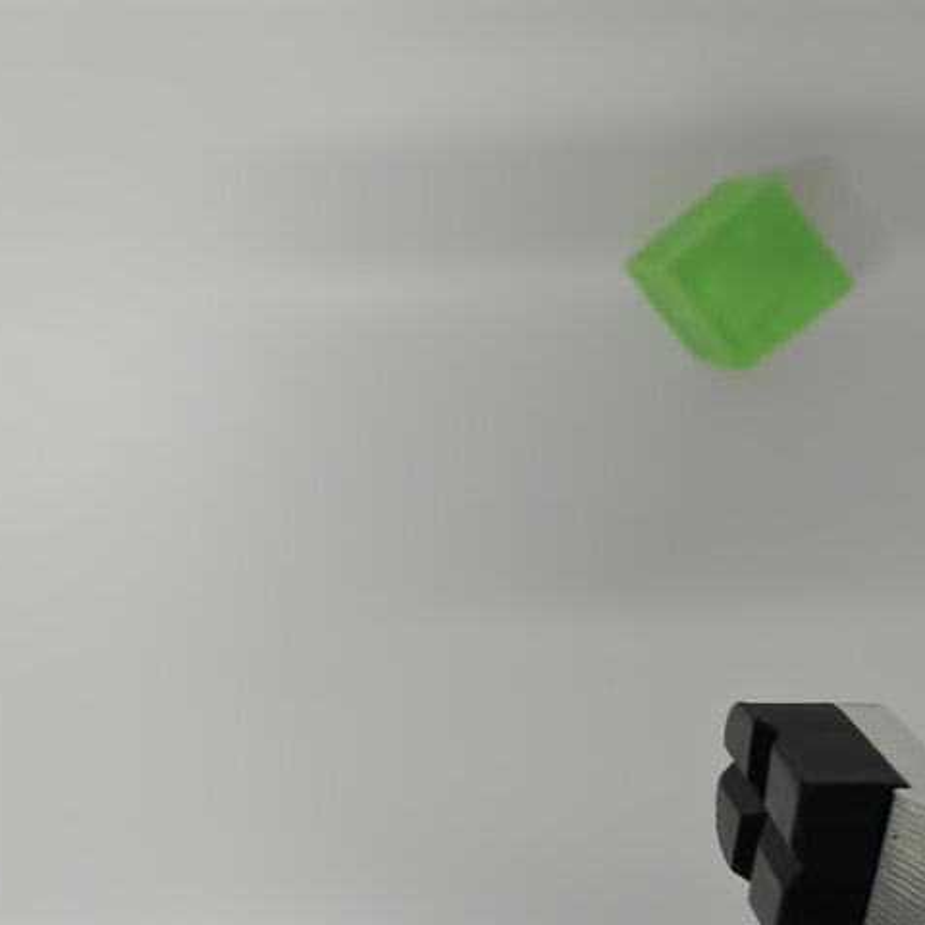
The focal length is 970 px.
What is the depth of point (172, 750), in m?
0.481
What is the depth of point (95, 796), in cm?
48.6
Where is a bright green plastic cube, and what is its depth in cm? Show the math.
Position in the image: (740, 270)
Endpoints: (692, 209), (790, 335)
Span in pixels = sqrt((790 - 692)^2 + (335 - 209)^2) = 160 px
Physical span ≈ 6.5 cm
Distance = focal length * physical span / span in pixels = 970 * 6.5 / 160 = 39.4 cm
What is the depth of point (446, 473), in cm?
44.9
